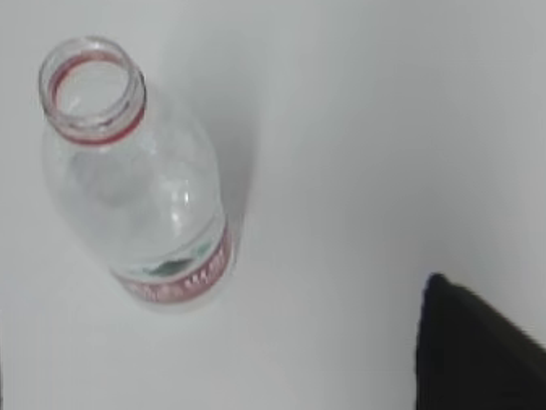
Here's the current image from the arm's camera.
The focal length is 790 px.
### Does this frame include the bottle? (yes/no)
yes

### What is the distance between the camera and the spot at pixel (540, 55)? No need to be exact.
0.47 m

